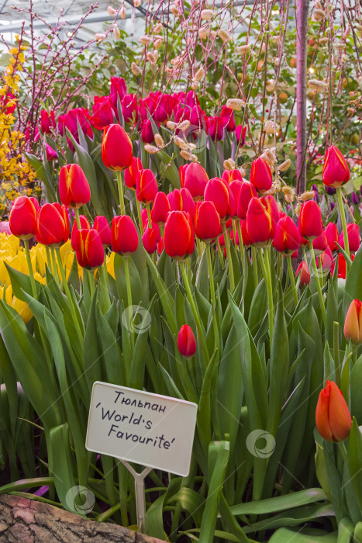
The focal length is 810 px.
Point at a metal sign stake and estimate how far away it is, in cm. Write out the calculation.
Location: (139, 494)
Edge pixels: (125, 460), (144, 533)
Span in the image = √((144 - 125)² + (533 - 460)²) = 75 px
Actual span ≈ 9.3 cm
Depth = focal length × actual span / span in the image = 810 × 9.3 / 75 = 100.4 cm
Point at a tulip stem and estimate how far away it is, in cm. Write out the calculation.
Location: (212, 295)
Edge pixels: (208, 243), (217, 348)
Span in the image = √((217 - 208)² + (348 - 243)²) = 105 px
Actual span ≈ 13.8 cm
Depth = focal length × actual span / span in the image = 810 × 13.8 / 105 = 106.5 cm
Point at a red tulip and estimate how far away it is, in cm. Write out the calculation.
Location: (332, 414)
Edge pixels: (329, 381), (336, 441)
Span in the image = √((336 - 329)² + (441 - 381)²) = 60 px
Actual span ≈ 6.4 cm
Depth = focal length × actual span / span in the image = 810 × 6.4 / 60 = 86.4 cm
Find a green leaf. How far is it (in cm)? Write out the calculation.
Location: (280, 503)
Edge pixels: (232, 512), (325, 493)
Span in the image = √((325 - 232)² + (512 - 493)²) = 95 px
Actual span ≈ 11.3 cm
Depth = focal length × actual span / span in the image = 810 × 11.3 / 95 = 96.3 cm
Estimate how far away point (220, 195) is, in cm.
107.1
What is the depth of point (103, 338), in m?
1.07
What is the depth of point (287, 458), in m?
1.07
